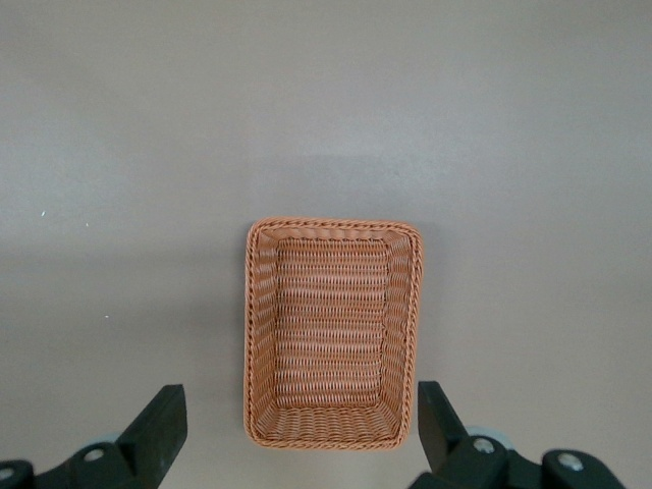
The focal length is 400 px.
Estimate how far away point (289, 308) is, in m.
0.608
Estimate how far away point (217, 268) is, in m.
0.602
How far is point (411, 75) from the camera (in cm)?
57.2
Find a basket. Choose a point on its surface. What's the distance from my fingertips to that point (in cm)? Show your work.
Where the fingertips would meet: pixel (302, 389), depth ≈ 16.4 cm
Basket: pixel (333, 285), depth ≈ 60.6 cm
Forward = object depth - fingertip depth = 60.6 - 16.4 = 44.2 cm
Right of the fingertips ≈ 1.9 cm
Down from the fingertips ≈ 0.1 cm
Distance = √(forward² + right² + down²) = √(44.2² + 1.9² + 0.1²) = 44.2 cm
